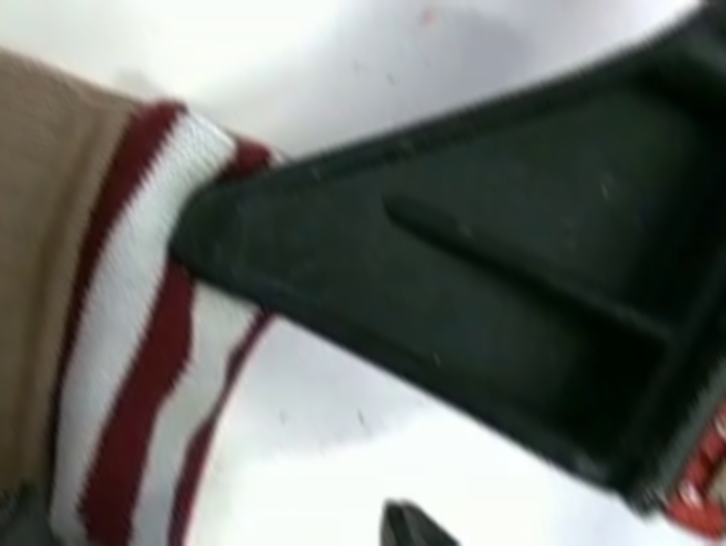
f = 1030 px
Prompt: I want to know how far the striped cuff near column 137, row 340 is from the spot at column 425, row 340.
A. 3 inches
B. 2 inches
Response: B

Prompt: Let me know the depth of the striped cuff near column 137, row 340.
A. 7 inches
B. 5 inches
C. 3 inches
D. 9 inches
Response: A

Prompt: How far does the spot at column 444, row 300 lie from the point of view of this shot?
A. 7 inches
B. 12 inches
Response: A

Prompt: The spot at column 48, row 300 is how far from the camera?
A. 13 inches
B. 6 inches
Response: B

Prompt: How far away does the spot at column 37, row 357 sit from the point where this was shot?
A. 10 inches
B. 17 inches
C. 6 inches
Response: C

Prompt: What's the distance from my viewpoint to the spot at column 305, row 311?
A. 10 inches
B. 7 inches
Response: B

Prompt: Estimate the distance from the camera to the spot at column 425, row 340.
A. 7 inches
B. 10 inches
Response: A

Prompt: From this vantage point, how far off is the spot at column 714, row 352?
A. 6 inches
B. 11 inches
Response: A

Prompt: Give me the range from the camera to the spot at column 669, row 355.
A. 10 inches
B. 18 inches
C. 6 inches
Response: C

